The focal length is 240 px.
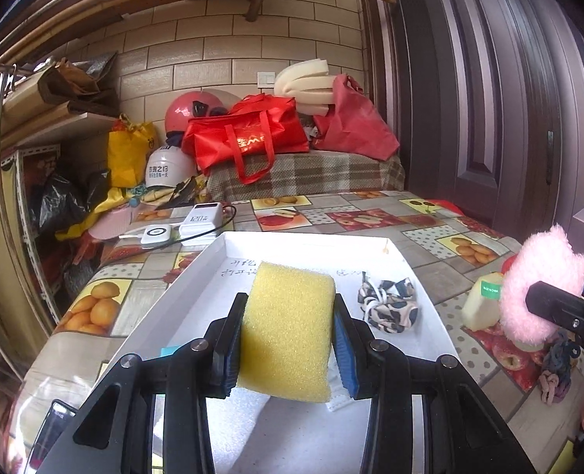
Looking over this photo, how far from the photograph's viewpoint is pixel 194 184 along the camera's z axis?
80.2 centimetres

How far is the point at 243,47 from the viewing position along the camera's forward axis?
2.801 ft

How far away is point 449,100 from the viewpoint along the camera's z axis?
29.21 inches

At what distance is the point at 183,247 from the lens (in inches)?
15.53

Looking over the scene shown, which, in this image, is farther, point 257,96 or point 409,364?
point 257,96

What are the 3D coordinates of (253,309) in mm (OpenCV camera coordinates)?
(-16, 30, 97)

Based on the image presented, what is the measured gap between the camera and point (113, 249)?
0.383 m

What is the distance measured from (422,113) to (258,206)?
0.780 metres

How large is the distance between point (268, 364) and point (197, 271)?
0.709 ft

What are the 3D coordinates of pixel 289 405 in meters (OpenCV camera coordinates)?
(-0.001, 0.122, 0.144)

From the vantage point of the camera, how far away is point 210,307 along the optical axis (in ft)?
0.824

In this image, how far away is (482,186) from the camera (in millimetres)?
690

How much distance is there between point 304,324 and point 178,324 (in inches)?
7.05

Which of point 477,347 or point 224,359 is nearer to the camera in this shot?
point 224,359

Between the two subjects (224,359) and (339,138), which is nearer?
(224,359)

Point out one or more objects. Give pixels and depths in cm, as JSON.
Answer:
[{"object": "white tray", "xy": [196, 284], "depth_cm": 26.8}, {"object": "fruit-patterned cloth", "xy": [353, 218], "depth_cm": 53.6}, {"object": "black-and-white patterned scrunchie", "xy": [388, 306], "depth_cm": 19.9}, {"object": "yellow sponge", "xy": [288, 327], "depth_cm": 9.3}]

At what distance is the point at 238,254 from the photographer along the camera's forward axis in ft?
1.175

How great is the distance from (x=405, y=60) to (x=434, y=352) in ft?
3.481
